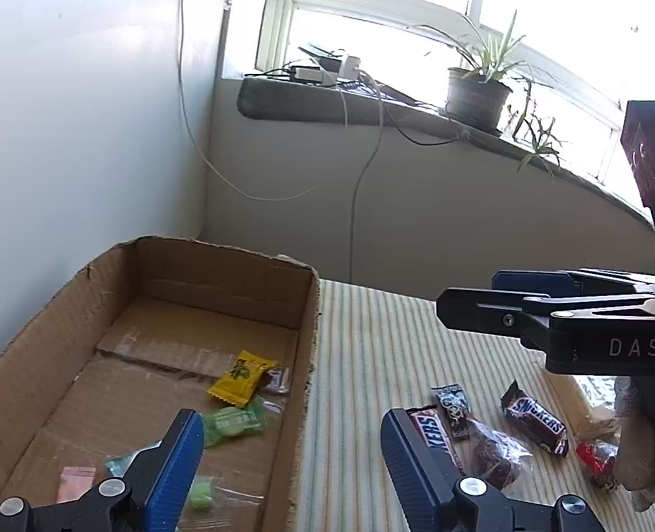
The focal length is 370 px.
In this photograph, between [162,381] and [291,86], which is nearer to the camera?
[162,381]

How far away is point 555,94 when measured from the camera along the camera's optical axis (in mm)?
1259

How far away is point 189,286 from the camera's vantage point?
29.6 cm

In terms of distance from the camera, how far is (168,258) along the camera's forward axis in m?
0.286

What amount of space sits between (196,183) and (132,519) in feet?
2.060

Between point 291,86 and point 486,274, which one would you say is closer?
point 291,86

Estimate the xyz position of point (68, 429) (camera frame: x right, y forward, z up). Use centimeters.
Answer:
(-16.1, 16.8, -9.7)

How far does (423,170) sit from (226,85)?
15.64 inches

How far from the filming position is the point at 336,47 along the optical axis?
1.212 meters

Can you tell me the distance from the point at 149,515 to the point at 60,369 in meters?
0.192

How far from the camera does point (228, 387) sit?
0.737 feet

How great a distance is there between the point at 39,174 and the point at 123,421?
0.626 ft

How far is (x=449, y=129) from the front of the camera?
2.073ft

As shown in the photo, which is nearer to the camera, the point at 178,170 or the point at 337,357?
the point at 337,357

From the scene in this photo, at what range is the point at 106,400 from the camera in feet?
0.642

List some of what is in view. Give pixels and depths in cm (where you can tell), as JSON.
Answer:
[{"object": "potted plant", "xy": [480, 93], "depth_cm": 62.5}, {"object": "green packet", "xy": [236, 425], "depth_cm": 20.4}, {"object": "yellow packet", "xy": [242, 376], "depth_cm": 23.0}, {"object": "open cardboard box", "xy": [308, 336]}]

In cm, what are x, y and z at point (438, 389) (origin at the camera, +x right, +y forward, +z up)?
(9.2, 27.5, -9.7)

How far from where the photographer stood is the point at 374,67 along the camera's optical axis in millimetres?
1246
